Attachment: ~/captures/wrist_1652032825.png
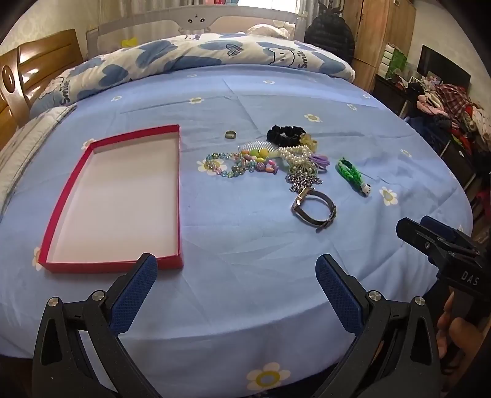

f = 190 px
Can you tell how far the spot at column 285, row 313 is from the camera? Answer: 0.159m
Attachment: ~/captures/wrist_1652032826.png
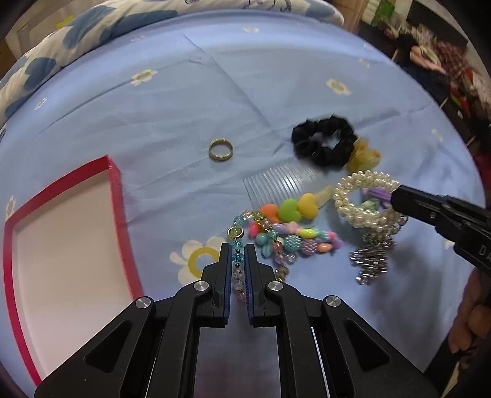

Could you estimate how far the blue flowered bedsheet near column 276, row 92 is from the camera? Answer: 0.224m
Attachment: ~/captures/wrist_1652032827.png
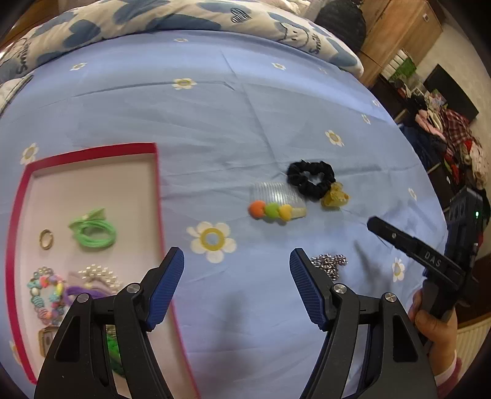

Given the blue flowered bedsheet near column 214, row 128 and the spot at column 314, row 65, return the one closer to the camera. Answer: the blue flowered bedsheet near column 214, row 128
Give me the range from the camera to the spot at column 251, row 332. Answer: 0.158m
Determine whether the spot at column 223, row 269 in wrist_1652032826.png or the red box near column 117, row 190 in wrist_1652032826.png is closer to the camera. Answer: the spot at column 223, row 269 in wrist_1652032826.png
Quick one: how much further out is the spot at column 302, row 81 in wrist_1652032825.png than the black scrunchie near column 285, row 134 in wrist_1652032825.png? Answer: 0.340m
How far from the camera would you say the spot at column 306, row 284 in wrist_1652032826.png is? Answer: 0.130m
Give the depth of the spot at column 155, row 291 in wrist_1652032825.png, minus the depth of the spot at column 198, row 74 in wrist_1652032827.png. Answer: -0.163m
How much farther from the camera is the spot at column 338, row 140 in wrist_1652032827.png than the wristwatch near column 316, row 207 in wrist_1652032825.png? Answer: 0.107m
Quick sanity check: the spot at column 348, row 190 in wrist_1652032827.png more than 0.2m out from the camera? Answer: yes
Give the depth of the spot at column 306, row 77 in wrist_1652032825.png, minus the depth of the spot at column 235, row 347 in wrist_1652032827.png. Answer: 0.646m
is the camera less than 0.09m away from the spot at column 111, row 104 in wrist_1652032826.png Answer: no
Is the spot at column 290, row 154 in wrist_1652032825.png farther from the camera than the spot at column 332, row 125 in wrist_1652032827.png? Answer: no
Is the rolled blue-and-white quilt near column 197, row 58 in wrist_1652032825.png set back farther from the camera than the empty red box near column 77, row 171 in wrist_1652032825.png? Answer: yes
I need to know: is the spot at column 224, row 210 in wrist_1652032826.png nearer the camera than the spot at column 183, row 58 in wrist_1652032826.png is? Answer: yes
